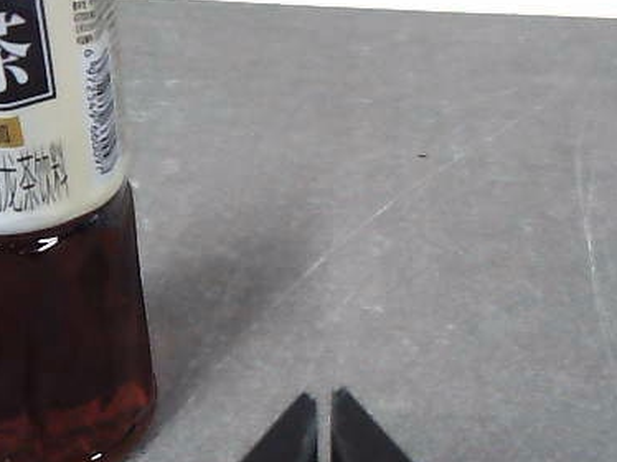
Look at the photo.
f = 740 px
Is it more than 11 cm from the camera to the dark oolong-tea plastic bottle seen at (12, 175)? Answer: yes
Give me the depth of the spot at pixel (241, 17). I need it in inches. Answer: 25.6 in
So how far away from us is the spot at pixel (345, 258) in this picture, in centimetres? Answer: 35.8 cm
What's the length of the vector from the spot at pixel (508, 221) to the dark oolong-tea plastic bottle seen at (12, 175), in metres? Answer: 0.274 m
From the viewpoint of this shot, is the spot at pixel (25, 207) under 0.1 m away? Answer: no
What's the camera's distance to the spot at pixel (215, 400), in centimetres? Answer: 27.9 cm
